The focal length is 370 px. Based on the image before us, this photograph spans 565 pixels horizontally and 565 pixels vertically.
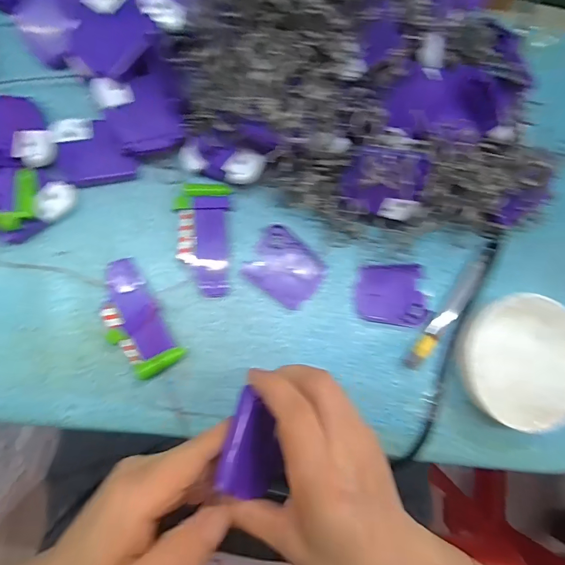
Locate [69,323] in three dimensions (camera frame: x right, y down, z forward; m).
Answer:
(-0.164, 0.031, 0.286)

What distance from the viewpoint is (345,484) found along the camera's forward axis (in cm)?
18.8

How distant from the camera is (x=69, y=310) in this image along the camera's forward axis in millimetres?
288

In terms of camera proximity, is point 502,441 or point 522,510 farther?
point 522,510

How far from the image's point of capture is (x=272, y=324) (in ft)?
0.998

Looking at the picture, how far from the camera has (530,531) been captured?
1162 mm

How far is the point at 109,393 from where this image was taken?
28.3 centimetres

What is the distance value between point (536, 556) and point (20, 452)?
1.013 meters

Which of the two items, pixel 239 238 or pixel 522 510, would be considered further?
pixel 522 510

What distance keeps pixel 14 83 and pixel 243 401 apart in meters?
0.303

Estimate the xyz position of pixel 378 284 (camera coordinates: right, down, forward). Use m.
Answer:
(0.082, 0.001, 0.320)

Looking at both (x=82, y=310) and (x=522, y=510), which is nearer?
(x=82, y=310)

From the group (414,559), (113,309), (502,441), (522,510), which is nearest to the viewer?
(414,559)

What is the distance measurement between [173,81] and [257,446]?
252 millimetres

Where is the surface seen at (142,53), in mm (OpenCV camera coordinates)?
(-98, -160, 261)

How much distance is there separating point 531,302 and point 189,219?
0.286 metres

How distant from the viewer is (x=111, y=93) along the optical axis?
0.272 m

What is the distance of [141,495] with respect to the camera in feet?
0.612

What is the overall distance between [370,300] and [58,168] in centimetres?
26.8

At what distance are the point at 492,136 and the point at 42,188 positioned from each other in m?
0.332

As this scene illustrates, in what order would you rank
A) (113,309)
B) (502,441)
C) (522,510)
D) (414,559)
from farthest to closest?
(522,510)
(502,441)
(113,309)
(414,559)

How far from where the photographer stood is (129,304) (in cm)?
28.7

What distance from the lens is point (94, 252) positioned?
0.292 meters
